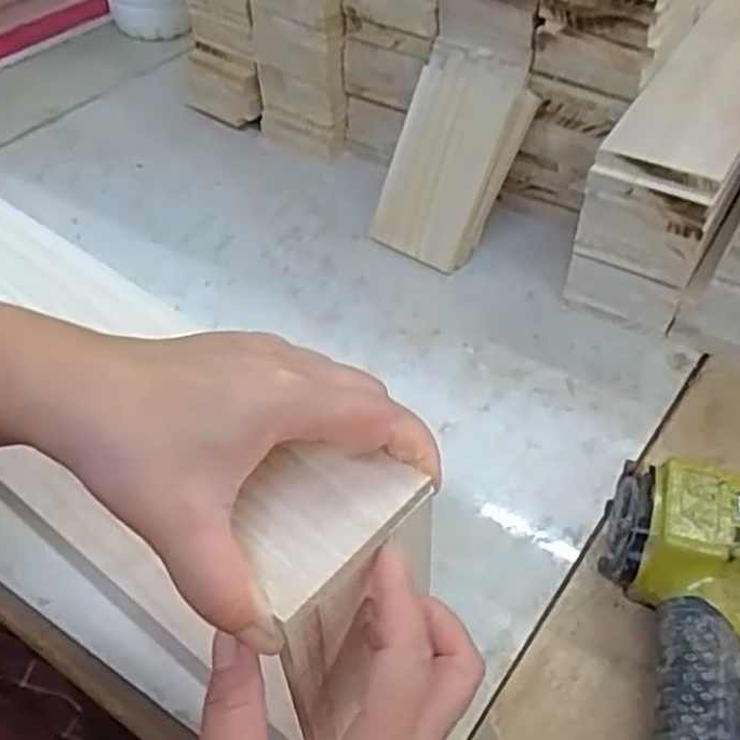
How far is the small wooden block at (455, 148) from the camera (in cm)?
55.3
